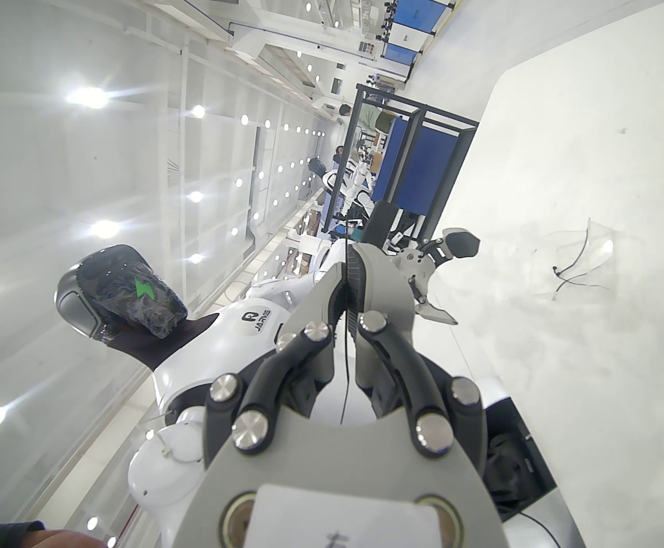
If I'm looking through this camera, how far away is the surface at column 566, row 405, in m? It's 0.294 m away.
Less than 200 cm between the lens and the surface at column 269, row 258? no
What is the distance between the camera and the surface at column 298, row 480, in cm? The surface at column 298, row 480 sits about 5.1 cm away.
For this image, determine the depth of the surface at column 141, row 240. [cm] 329.6 cm, roughly.
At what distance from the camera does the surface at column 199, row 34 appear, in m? 3.387 m.
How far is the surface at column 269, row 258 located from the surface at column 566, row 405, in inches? Roughly 238.7 in.
